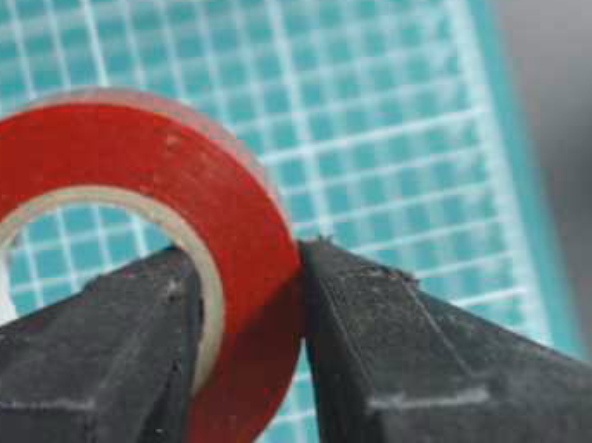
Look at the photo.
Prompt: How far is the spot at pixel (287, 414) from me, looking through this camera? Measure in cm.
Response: Looks like 29.2 centimeters.

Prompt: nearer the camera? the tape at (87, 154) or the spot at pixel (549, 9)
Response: That would be the tape at (87, 154).

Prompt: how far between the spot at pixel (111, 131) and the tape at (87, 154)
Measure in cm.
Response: 0.4 centimeters or so.

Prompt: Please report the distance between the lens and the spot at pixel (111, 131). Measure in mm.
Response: The spot at pixel (111, 131) sits about 141 millimeters away.

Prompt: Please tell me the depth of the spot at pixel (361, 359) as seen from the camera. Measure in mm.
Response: That's 102 millimeters.

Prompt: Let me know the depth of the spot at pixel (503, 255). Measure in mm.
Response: It's 295 millimeters away.

